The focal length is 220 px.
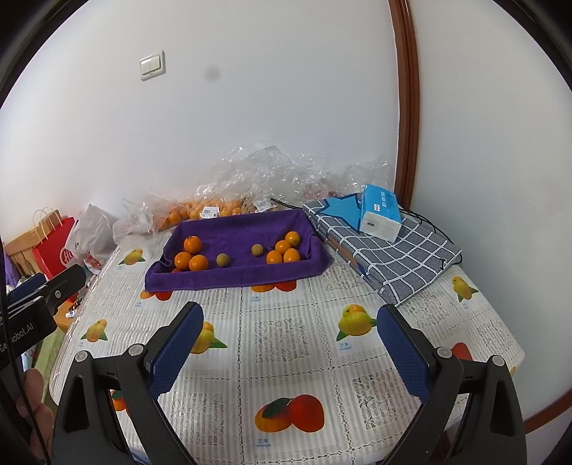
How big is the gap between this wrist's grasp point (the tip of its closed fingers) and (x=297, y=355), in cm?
19.1

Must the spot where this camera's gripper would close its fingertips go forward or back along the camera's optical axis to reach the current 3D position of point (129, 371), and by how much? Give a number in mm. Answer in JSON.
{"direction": "back", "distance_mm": 76}

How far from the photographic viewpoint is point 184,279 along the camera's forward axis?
379 mm

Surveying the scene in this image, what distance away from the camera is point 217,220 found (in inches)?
21.46

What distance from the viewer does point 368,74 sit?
1.688ft

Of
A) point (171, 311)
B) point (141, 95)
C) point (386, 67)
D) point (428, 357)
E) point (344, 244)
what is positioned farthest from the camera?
point (386, 67)

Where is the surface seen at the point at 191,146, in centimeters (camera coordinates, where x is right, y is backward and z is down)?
(-30.9, -58.8, -30.1)

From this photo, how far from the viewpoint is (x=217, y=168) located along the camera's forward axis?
0.630 metres

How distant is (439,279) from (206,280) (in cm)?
45.8

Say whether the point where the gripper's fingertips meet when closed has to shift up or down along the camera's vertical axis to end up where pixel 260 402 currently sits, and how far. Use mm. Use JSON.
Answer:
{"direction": "down", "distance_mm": 162}

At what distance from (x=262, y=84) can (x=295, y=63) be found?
0.121 m

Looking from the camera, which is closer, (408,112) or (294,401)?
(294,401)

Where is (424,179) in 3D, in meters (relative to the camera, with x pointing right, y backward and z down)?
(0.448, -0.614, -0.213)

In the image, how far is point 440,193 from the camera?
21.89 inches

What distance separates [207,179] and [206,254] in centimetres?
28.9

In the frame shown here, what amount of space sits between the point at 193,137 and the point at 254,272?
48.3cm

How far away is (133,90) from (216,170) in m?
0.428

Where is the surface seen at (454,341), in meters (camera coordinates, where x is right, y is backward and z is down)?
(0.260, -0.251, 0.156)

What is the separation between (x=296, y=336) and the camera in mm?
305

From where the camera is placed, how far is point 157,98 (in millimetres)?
477

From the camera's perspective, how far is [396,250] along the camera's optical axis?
1.440ft

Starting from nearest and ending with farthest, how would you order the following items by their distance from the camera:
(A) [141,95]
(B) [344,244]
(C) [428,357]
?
(C) [428,357]
(B) [344,244]
(A) [141,95]

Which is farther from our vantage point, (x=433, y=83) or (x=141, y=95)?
(x=141, y=95)

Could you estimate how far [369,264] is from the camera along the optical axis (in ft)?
1.204

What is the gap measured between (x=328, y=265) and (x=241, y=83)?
1.835ft

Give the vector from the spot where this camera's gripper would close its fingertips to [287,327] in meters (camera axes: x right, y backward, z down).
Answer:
(-0.006, -0.192, 0.092)

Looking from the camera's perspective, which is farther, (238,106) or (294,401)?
(238,106)
